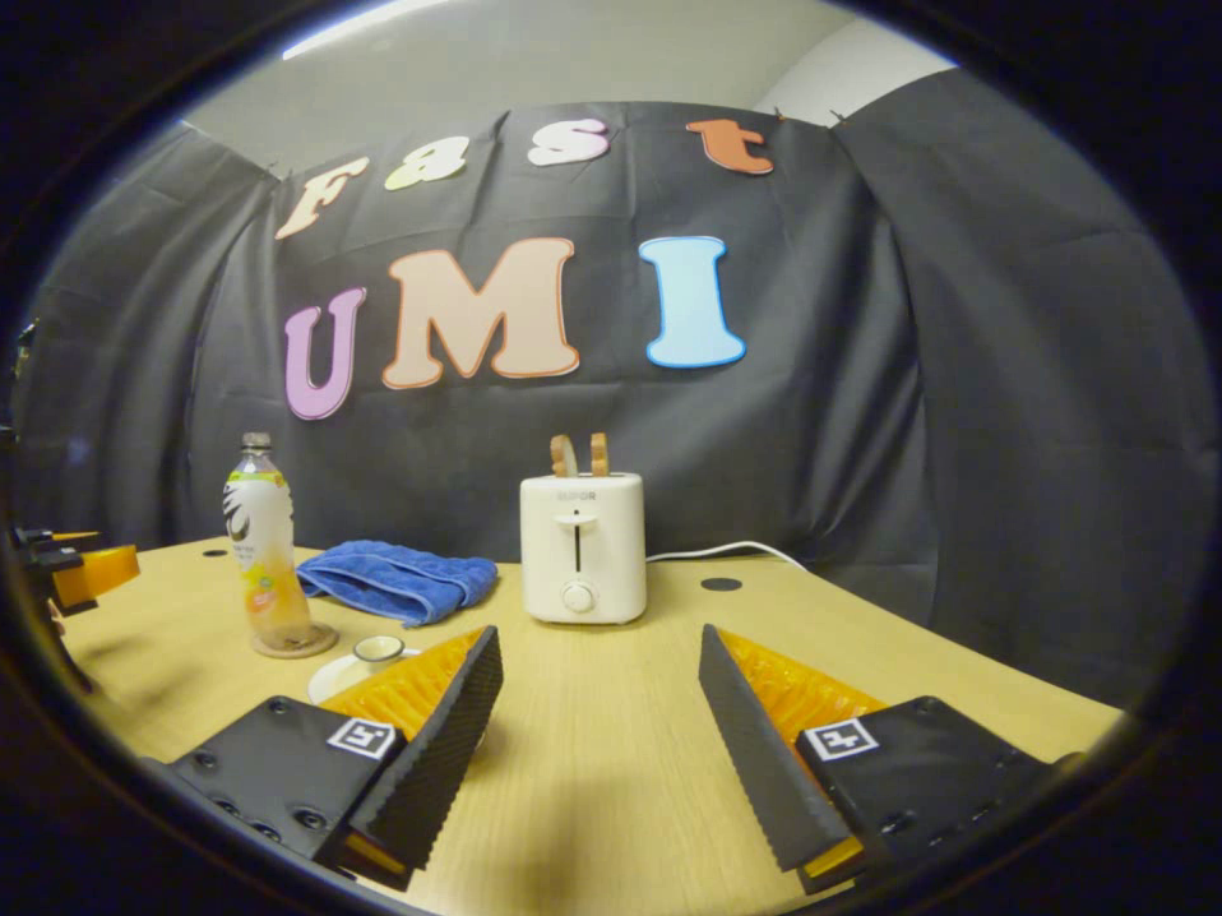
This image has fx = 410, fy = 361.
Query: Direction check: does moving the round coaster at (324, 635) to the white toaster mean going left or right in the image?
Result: Right.
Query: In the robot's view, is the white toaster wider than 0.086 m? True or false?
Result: True.
